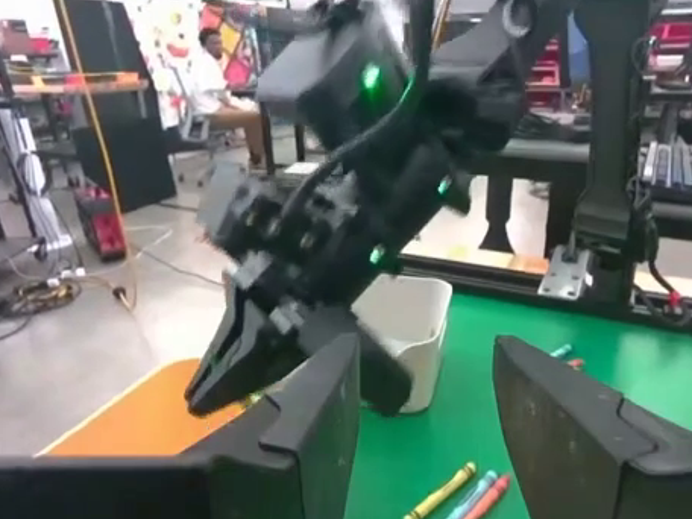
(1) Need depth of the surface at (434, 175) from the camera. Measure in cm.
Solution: Its depth is about 29.0 centimetres.
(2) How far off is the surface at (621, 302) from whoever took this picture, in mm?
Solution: It's about 588 millimetres away.
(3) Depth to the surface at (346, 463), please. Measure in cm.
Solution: Close to 8.7 centimetres.
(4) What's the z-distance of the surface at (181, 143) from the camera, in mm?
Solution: Close to 4668 millimetres.
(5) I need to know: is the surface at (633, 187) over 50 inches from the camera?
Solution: Nope
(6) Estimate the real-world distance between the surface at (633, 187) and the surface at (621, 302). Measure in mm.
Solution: Roughly 151 millimetres in a straight line.
